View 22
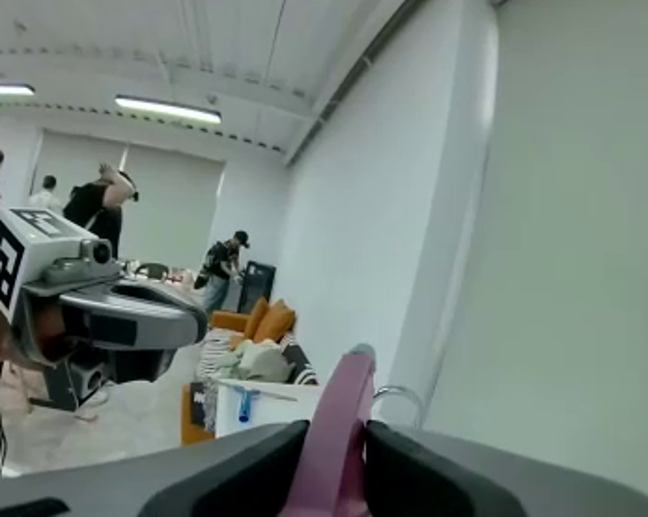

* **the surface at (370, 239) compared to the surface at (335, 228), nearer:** The surface at (370, 239).
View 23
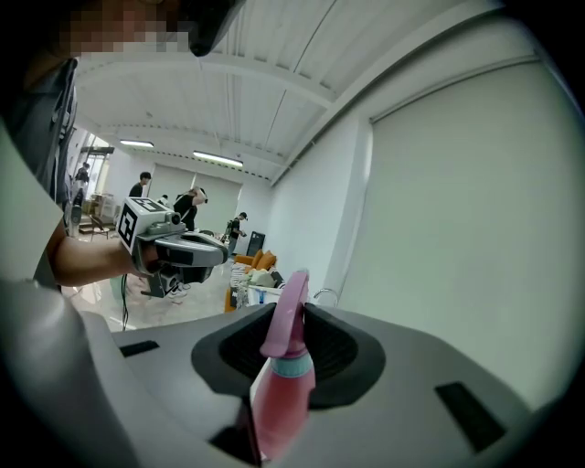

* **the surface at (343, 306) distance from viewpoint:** 1.0 m.
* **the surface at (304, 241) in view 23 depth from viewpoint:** 1.5 m.
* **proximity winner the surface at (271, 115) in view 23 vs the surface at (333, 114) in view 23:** The surface at (333, 114) in view 23.
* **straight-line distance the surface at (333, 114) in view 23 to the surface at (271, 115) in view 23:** 1.0 m.
